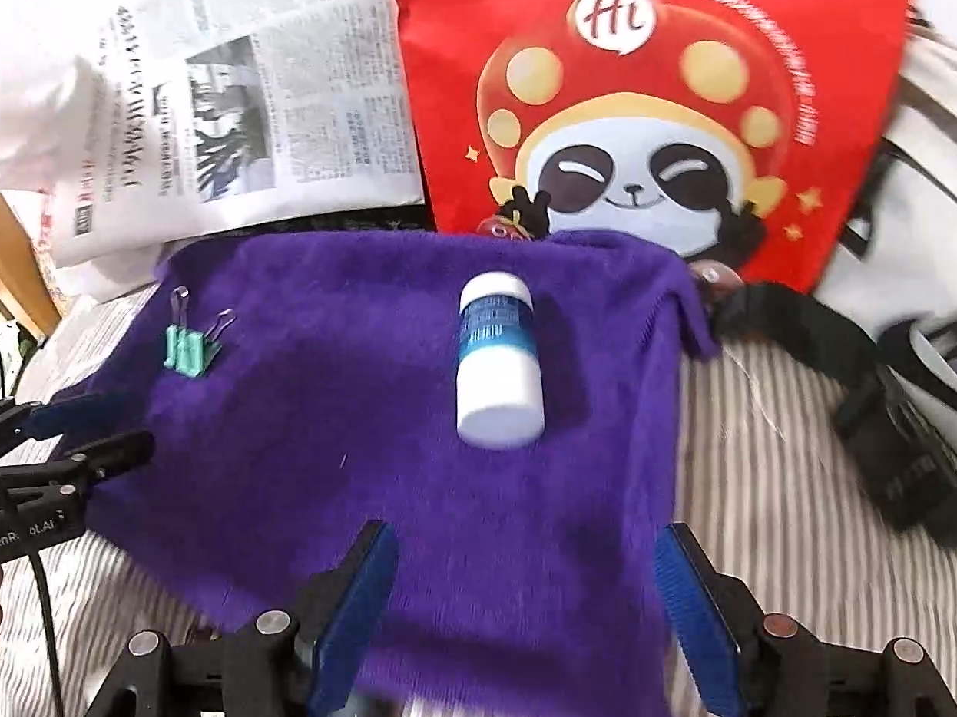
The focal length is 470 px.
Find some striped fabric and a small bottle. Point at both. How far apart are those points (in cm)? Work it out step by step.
Striped fabric: at (786, 500), depth ≈ 19.2 cm
Small bottle: at (499, 361), depth ≈ 19.2 cm
Gap in the image plane ≈ 14.4 cm
Depth gap = 19.2 - 19.2 = 0.0 cm
Distance = sqrt(gap in the image plane^2 + depth gap^2) = sqrt(14.4^2 + 0.0^2) = 14.4 cm
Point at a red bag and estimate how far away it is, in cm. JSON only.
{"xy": [655, 62], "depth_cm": 15.4}
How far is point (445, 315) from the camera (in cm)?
25.1
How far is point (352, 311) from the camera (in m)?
0.26
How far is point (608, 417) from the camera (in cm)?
21.4
